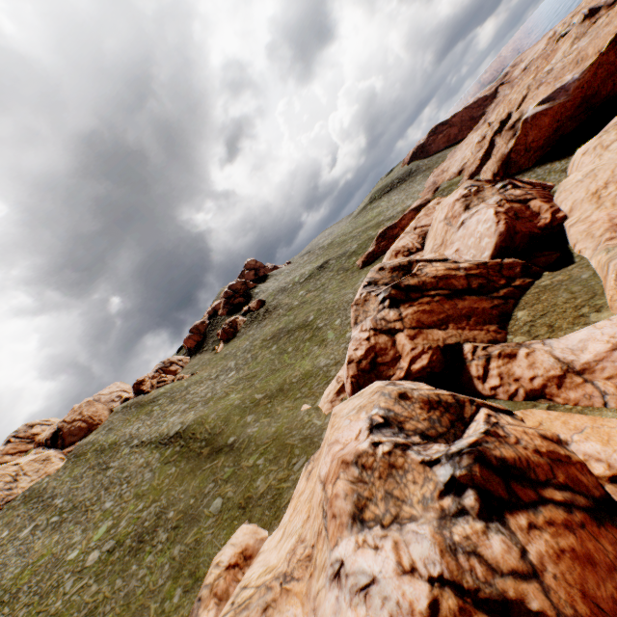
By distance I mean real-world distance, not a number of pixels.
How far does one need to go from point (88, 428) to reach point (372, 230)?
63953mm

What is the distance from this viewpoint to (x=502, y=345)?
18.6 metres

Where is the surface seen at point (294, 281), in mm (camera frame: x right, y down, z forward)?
(-3044, -5984, 67188)

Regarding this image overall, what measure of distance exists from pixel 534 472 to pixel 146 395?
5898 cm

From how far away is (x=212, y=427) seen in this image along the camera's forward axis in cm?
3391

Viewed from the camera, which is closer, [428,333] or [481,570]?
[481,570]

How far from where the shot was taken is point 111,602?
2220 cm

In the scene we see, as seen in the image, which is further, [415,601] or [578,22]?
[578,22]

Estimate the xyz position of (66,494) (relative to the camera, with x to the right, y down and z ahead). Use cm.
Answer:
(-3031, 2320, 3856)

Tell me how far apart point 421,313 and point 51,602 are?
37.1 metres

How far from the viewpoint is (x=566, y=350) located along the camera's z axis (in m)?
16.3

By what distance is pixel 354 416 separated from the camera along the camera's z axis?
1566 centimetres

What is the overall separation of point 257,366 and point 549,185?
40487 millimetres

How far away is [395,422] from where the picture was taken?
45.5 feet

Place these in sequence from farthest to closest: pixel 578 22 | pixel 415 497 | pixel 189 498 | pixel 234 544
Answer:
pixel 578 22 > pixel 189 498 > pixel 234 544 > pixel 415 497

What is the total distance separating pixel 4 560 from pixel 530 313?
5424 centimetres

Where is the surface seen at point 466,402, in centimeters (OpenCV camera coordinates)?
(768, 458, 1502)

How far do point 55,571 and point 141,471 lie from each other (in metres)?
9.60

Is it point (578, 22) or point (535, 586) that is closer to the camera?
point (535, 586)

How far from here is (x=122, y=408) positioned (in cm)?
5622

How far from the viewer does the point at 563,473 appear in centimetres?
1152

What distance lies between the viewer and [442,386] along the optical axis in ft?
67.4

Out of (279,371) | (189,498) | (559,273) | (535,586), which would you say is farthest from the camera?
(279,371)
